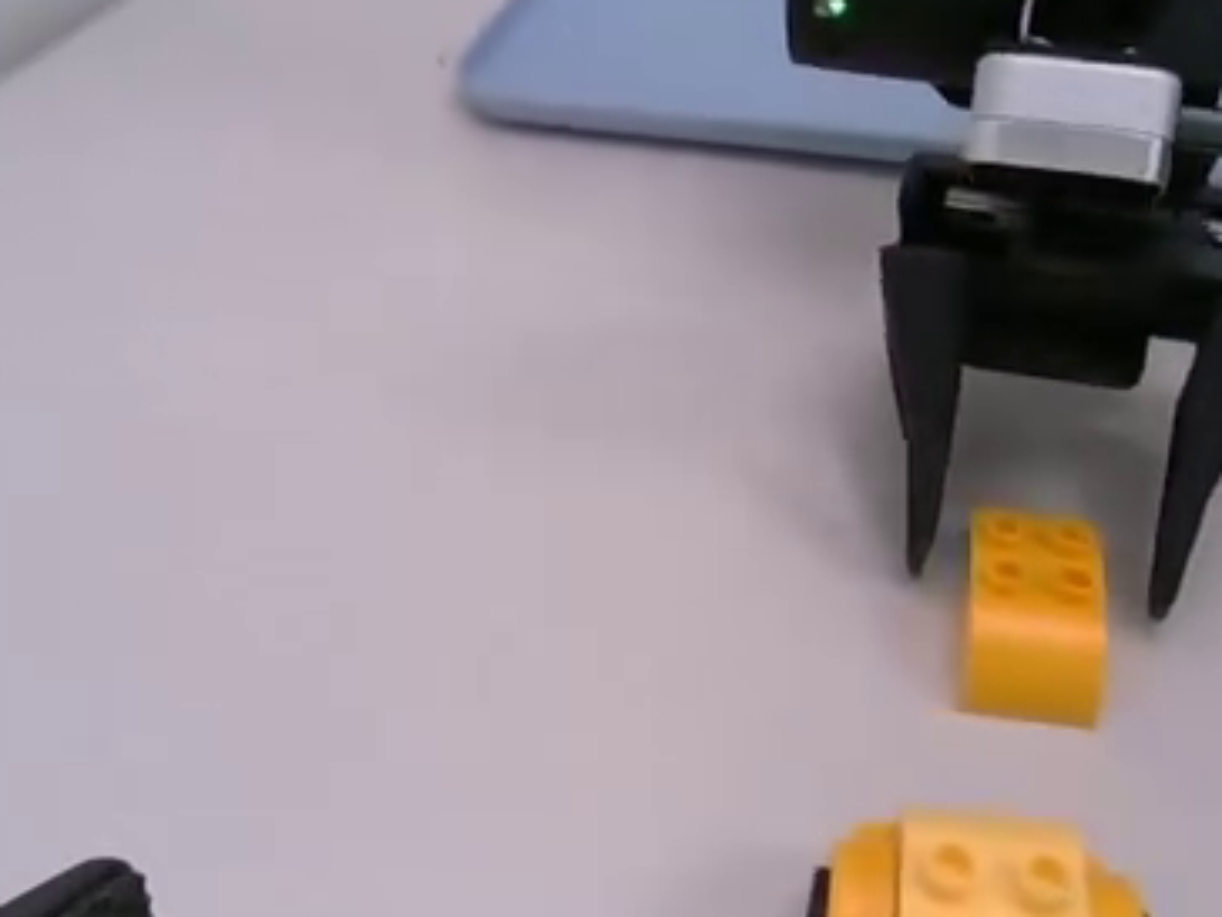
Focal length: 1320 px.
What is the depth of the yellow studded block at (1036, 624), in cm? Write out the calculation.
Actual span ≈ 4.9 cm
Endpoints: (1031, 720), (1043, 519)
Span in the image = √((1043 − 1031)² + (720 − 519)²) = 201 px
Distance = focal length × actual span / span in the image = 1320 × 4.9 / 201 = 32.2 cm
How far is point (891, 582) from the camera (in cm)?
33.4
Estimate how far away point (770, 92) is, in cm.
55.3
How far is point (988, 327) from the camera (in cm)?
33.7
